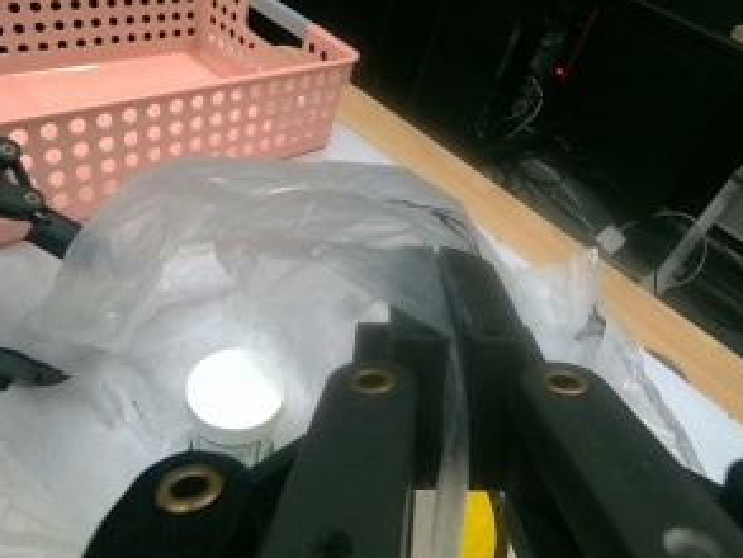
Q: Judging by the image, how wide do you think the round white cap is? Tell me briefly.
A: The round white cap has a width of 1.4 inches.
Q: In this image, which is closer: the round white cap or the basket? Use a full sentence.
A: Of the basket and the round white cap, the one nearer the lens is the round white cap.
